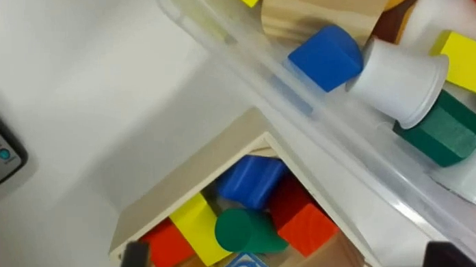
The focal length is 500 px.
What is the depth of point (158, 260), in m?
0.342
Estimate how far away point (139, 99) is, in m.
0.346
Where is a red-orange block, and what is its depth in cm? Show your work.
Pixel: (306, 227)
Endpoints: (274, 190), (321, 246)
Apparent span = √((321 − 274)² + (246 − 190)²) = 73 px
Physical span ≈ 4.7 cm
Distance = focal length × physical span / apparent span = 500 × 4.7 / 73 = 32.2 cm
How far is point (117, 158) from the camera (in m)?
0.363
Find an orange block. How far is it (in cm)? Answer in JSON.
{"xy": [173, 250], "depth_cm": 34.0}
